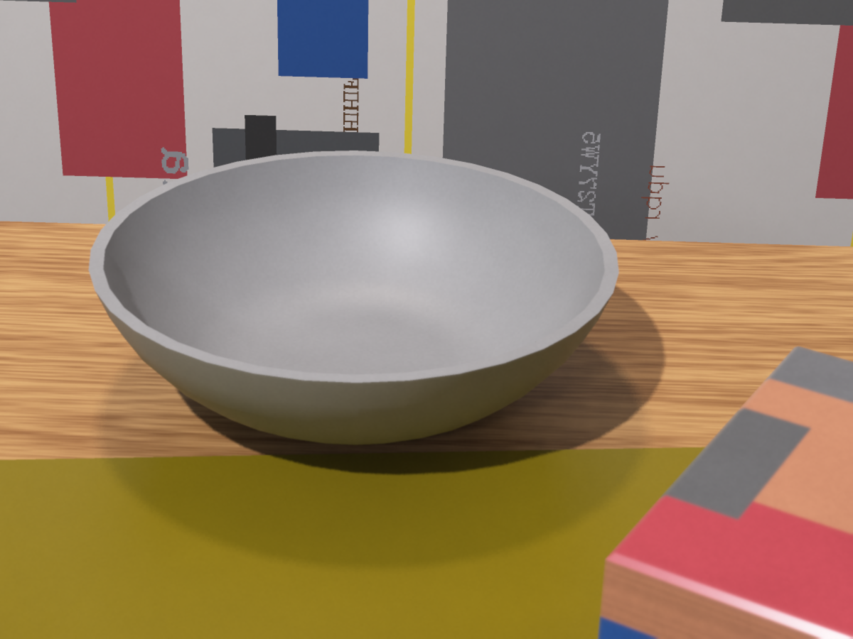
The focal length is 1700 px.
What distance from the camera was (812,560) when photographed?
202 mm

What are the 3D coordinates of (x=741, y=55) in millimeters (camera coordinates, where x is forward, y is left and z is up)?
(692, -128, 107)

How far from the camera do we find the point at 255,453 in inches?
13.98

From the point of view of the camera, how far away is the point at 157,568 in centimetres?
31.7

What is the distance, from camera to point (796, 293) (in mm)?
427

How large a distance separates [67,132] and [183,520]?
41.2cm

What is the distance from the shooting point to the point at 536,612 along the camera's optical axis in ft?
1.012

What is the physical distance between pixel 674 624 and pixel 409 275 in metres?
0.215

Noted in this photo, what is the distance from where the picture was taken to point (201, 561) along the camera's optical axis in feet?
1.048

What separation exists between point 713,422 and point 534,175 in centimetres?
35.7

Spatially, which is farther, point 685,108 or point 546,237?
point 685,108

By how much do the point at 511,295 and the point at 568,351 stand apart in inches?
2.14

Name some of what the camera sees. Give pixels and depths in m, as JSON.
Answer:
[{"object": "bowl", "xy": [353, 290], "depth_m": 0.407}]

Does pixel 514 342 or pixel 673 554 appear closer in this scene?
pixel 673 554

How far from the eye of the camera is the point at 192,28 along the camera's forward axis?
2.264 feet

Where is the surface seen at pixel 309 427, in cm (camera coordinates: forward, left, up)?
(33.0, 2.3, -2.1)

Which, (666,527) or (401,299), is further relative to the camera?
(401,299)

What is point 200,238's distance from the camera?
0.397 meters
